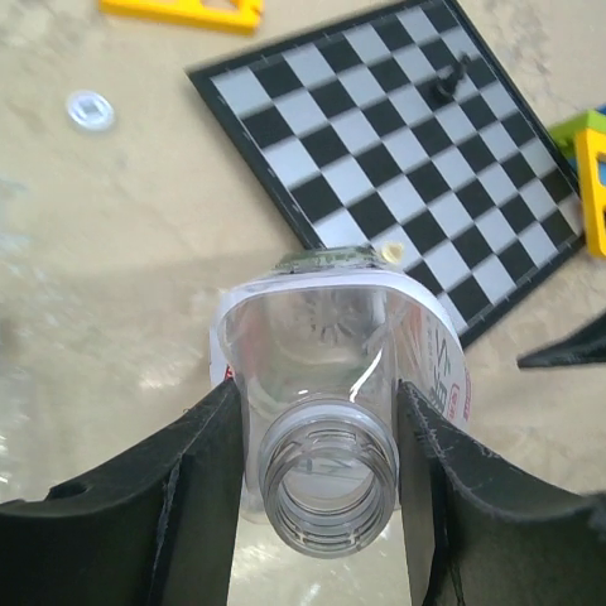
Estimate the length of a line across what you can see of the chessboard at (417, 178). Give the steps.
True size ≈ 31.1 cm
Edges: (315, 30), (508, 309)
Size in pixels = sqrt((508 - 315)^2 + (309 - 30)^2) = 339 px
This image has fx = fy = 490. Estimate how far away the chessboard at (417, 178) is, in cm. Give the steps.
Distance = focal length * true size / size in pixels = 490 * 31.1 / 339 = 45.0 cm
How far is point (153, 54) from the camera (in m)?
0.405
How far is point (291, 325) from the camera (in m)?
0.154
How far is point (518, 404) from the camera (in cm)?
45.4
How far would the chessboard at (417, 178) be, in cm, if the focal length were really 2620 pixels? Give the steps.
Distance = focal length * true size / size in pixels = 2620 * 31.1 / 339 = 240.4 cm
